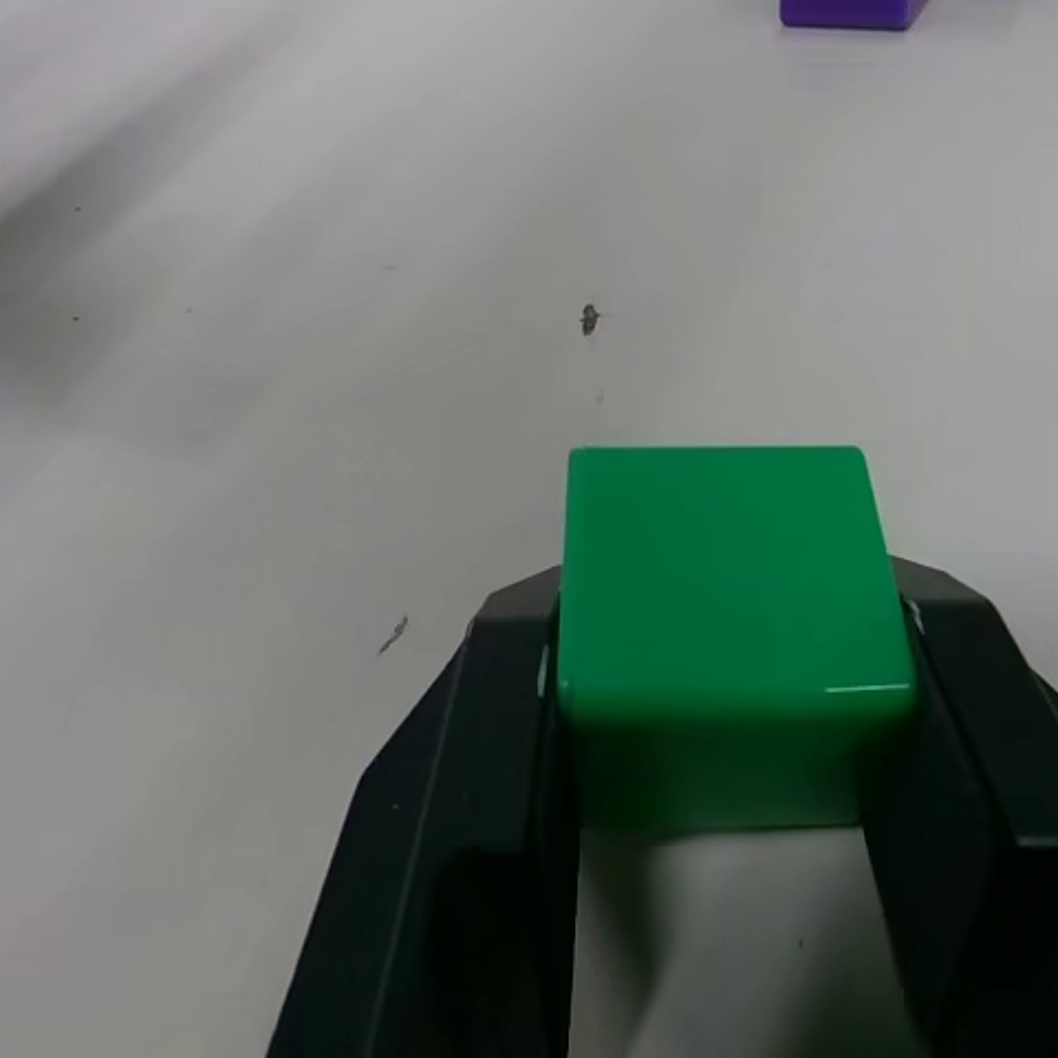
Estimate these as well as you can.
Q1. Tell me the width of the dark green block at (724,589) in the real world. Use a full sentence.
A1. The estimated width of the dark green block at (724,589) is 2.9 cm.

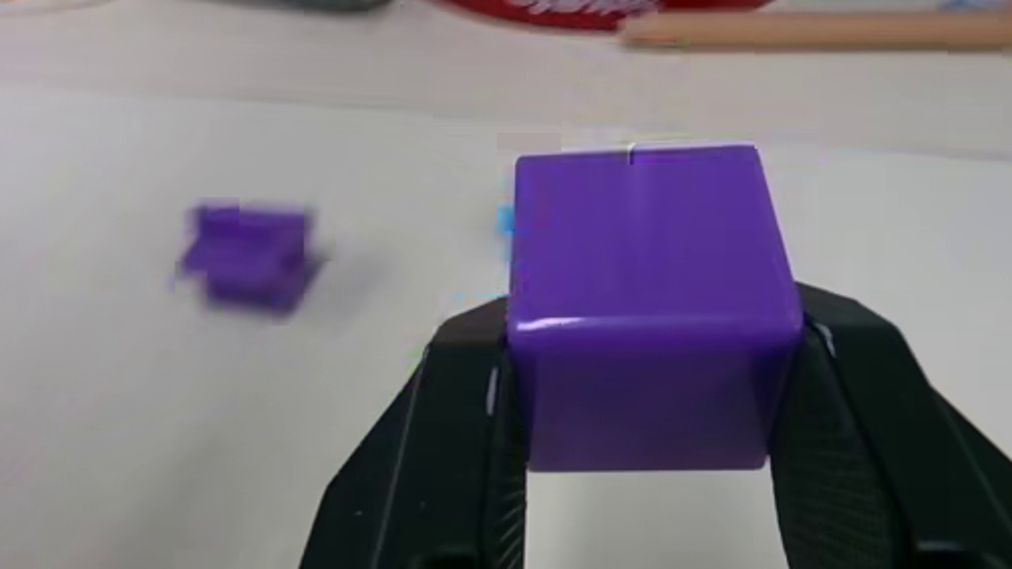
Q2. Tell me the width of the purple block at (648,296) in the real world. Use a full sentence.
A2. The estimated width of the purple block at (648,296) is 2.9 cm.

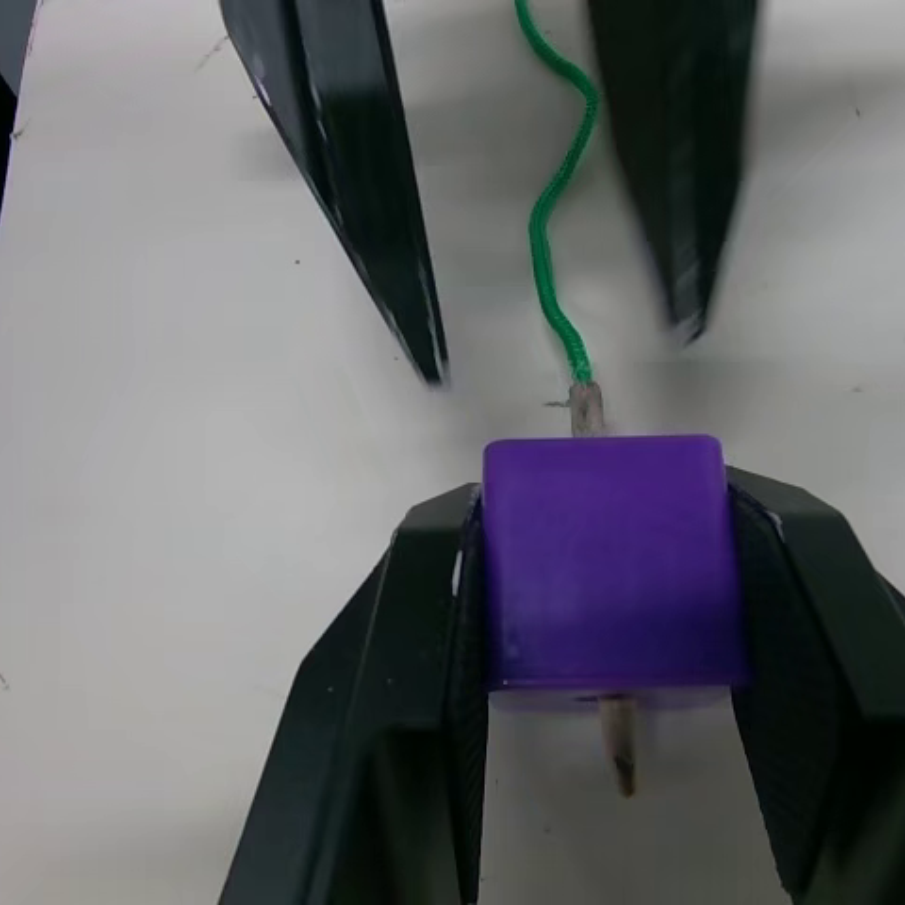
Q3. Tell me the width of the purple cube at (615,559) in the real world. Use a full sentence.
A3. The estimated width of the purple cube at (615,559) is 2.7 cm.

